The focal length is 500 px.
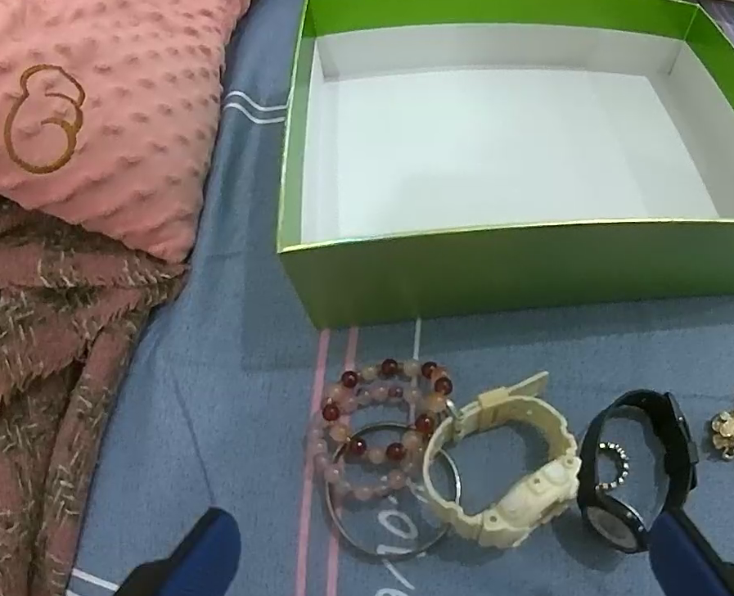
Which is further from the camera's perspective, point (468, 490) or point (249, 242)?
point (249, 242)

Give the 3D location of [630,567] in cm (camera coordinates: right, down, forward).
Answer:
(11.5, 11.8, 17.7)

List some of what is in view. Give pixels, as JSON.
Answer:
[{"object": "small sparkly ring", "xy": [610, 464]}, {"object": "thin metal bangle", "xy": [391, 494]}]

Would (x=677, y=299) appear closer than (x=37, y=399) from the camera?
No

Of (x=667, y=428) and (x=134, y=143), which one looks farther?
(x=134, y=143)

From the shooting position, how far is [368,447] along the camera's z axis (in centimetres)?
22.0

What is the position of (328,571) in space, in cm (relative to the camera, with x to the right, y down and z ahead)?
(-2.0, 11.7, 19.6)

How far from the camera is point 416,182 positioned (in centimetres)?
28.7

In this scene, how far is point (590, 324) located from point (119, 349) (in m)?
0.243

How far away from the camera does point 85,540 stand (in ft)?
0.701

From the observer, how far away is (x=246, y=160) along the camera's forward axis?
313 mm

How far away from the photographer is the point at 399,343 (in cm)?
24.3

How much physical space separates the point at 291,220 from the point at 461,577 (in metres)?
0.168

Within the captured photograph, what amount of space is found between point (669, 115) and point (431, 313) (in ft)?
0.789

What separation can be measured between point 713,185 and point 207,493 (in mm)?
350

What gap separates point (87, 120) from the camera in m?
0.216

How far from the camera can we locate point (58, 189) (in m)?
0.210

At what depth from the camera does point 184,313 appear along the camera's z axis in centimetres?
26.1
